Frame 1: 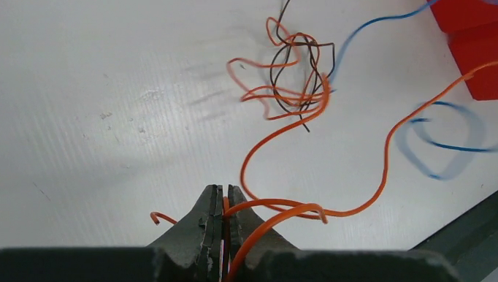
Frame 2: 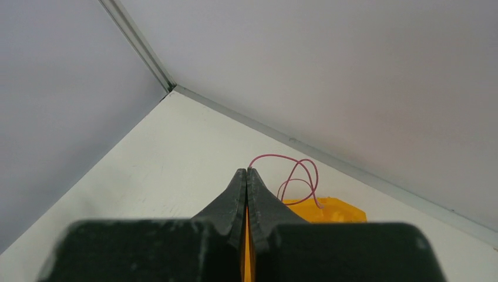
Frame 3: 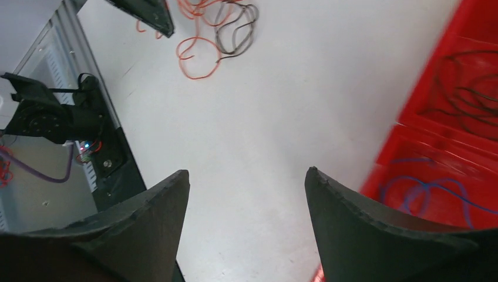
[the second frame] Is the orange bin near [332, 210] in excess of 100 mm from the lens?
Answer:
yes
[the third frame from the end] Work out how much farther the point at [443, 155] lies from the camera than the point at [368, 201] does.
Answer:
Roughly 71 mm farther from the camera.
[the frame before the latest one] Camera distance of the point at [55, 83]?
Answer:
Roughly 526 mm from the viewpoint.
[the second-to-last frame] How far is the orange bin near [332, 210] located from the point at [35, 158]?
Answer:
620 mm
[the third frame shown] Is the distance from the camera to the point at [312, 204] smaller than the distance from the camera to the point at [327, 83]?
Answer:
yes
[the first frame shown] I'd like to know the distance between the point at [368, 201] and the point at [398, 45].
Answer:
About 182 mm, straight-line.
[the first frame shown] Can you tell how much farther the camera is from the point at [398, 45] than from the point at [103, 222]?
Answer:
152 mm.
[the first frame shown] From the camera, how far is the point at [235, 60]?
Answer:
Approximately 272 mm.
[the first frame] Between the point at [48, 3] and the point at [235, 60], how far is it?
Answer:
Roughly 140 mm.
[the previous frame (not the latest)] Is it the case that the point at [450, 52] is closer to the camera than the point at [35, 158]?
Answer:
yes
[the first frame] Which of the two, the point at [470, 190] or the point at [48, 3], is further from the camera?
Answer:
The point at [470, 190], it's more distant.
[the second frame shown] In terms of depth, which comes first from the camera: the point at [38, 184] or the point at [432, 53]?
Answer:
I'd say the point at [432, 53].
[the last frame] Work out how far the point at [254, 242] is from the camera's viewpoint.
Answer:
Its depth is about 338 mm.
